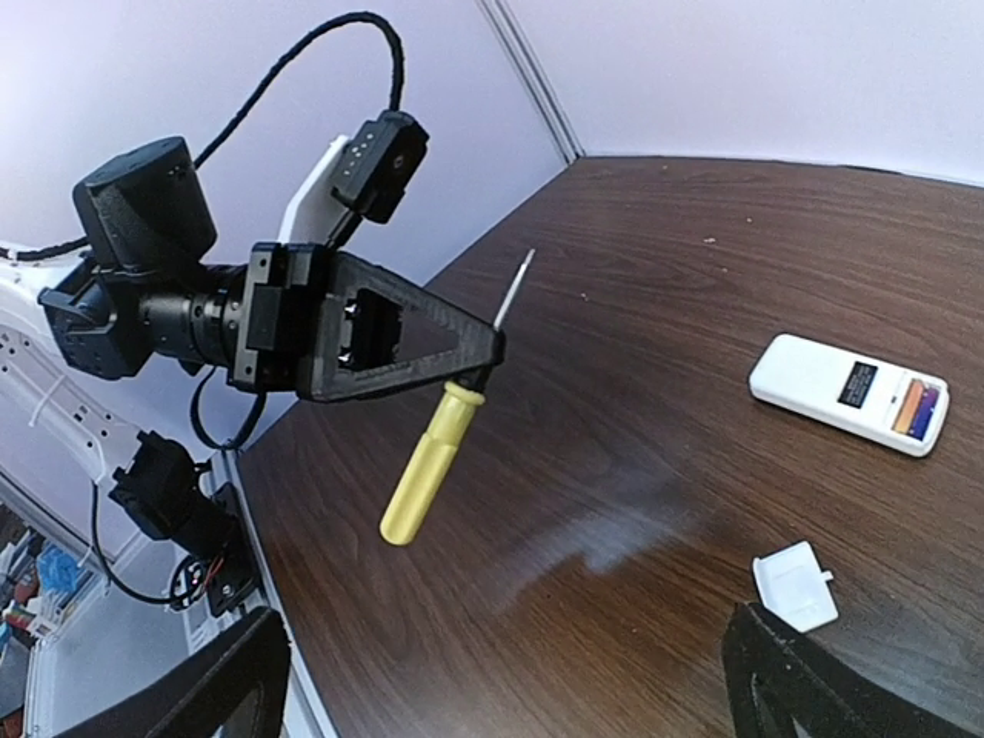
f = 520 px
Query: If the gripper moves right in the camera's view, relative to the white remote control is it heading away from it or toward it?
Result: toward it
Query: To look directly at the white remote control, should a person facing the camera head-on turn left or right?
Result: left
